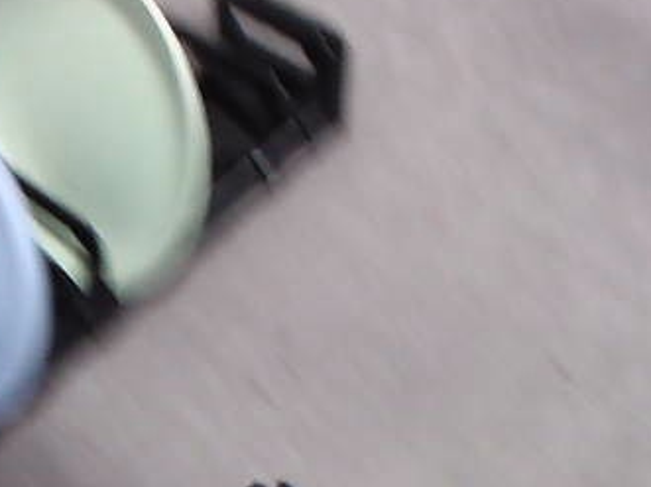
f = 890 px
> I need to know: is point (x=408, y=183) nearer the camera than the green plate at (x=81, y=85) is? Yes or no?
no
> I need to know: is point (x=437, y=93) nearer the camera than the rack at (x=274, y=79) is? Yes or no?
no
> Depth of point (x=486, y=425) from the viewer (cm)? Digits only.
52.4
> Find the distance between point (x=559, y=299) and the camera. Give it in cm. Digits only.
58.7
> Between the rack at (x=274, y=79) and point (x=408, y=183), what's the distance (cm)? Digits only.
12.3
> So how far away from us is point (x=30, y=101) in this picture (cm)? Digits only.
56.6
